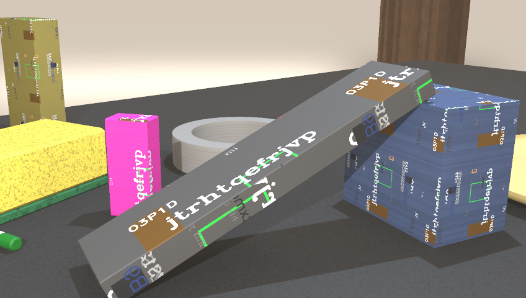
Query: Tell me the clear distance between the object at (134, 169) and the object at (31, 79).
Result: about 0.198 m
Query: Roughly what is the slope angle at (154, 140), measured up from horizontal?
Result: about 90°
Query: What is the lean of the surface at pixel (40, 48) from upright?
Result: about 0°
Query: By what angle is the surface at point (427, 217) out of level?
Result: about 90°
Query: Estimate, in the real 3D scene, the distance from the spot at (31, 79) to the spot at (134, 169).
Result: about 0.231 m
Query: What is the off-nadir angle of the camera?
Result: about 74°
